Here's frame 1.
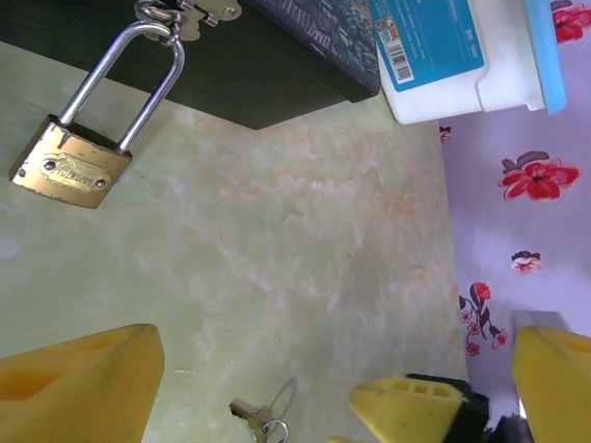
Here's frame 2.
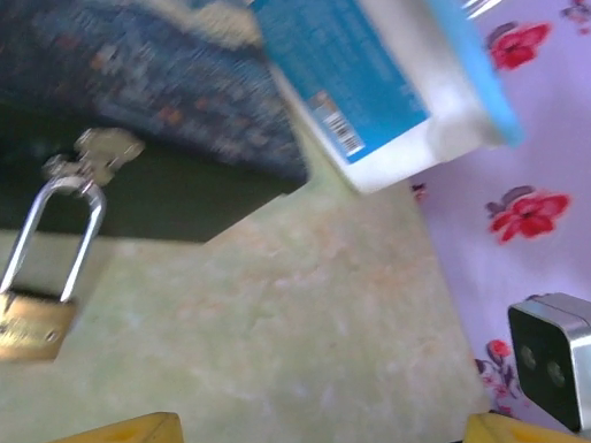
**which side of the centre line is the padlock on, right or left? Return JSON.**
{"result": "left"}

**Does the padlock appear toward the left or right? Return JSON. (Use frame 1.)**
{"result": "left"}

